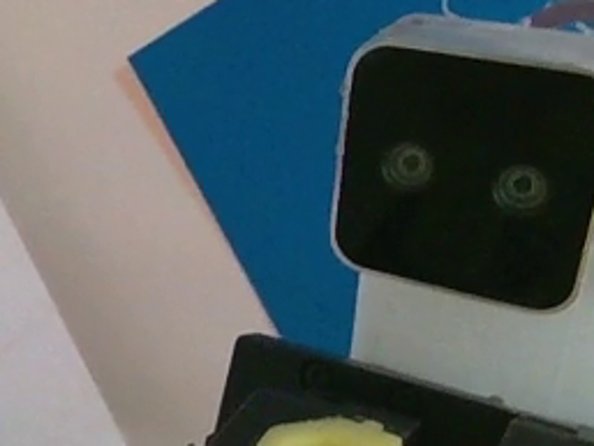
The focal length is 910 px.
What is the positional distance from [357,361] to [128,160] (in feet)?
1.88

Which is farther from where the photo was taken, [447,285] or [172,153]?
[172,153]

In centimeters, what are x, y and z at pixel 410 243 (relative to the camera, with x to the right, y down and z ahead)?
(1.9, 0.4, 15.9)

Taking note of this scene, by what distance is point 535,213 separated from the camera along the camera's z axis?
151mm

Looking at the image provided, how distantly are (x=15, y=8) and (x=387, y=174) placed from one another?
2.142 feet

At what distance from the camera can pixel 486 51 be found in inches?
5.73

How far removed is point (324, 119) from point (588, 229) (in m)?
0.56

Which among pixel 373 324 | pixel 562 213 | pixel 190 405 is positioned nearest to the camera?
pixel 562 213

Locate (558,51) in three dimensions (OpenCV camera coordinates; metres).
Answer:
(0.040, -0.026, 0.147)

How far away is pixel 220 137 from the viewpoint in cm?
71.2

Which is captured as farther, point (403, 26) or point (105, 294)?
point (105, 294)

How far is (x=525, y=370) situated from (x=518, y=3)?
1.847ft

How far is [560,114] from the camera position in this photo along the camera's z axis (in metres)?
0.14

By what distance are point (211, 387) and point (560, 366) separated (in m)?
0.56

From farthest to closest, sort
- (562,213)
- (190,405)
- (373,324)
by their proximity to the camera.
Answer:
(190,405)
(373,324)
(562,213)

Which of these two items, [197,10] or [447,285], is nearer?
[447,285]

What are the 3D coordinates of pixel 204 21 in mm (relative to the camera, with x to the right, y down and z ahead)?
(-74, -159, 716)

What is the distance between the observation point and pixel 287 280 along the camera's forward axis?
70.2 centimetres

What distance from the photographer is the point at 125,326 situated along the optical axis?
716 millimetres

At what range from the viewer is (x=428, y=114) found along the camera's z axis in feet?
0.49

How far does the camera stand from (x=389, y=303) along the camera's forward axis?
171 mm

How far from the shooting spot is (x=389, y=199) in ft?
0.52

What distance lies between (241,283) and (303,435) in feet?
1.87
